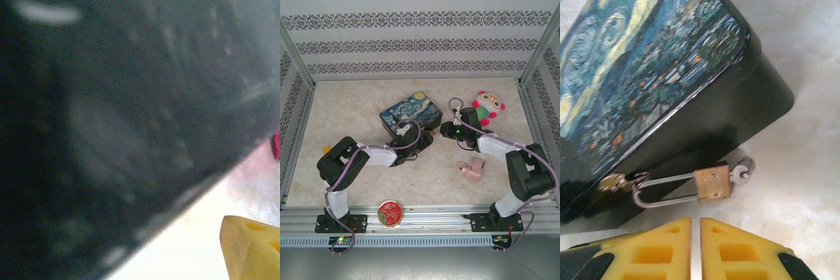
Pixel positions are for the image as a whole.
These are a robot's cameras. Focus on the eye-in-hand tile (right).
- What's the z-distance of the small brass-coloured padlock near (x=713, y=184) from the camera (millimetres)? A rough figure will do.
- Around 169 millimeters.
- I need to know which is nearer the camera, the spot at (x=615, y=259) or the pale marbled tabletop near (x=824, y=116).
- The spot at (x=615, y=259).
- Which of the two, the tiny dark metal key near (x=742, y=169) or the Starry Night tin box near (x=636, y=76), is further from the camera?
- The tiny dark metal key.
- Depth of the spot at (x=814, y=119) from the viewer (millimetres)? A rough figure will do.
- Around 159 millimeters.
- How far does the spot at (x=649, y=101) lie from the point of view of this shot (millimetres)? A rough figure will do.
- Around 131 millimeters.
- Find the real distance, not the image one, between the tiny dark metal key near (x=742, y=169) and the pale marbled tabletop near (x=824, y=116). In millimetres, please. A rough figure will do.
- Around 67 millimeters.
